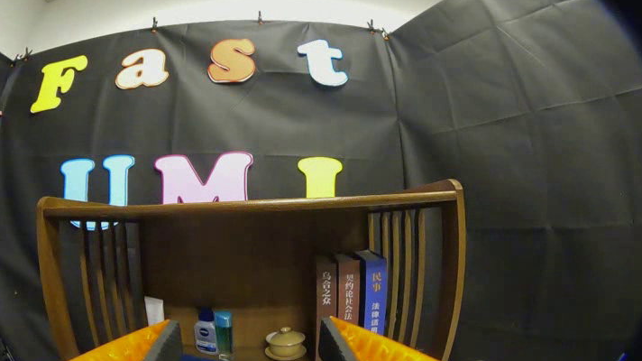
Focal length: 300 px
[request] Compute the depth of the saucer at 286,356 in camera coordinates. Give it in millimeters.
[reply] About 506mm.
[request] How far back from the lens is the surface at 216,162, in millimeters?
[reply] The surface at 216,162 sits about 972mm away.
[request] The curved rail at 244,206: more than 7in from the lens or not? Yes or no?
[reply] Yes
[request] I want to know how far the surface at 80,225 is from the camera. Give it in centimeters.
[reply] 34.2cm.
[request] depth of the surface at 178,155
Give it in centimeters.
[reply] The surface at 178,155 sits about 94.8cm away.
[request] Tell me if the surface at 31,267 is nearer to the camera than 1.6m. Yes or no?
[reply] Yes
